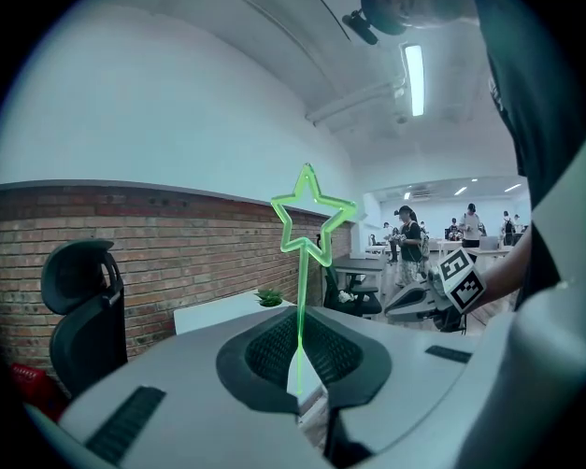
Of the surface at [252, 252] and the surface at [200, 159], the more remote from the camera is the surface at [252, 252].
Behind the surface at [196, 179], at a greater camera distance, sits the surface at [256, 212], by 475 millimeters.
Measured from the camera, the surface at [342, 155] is 2627 millimeters away.
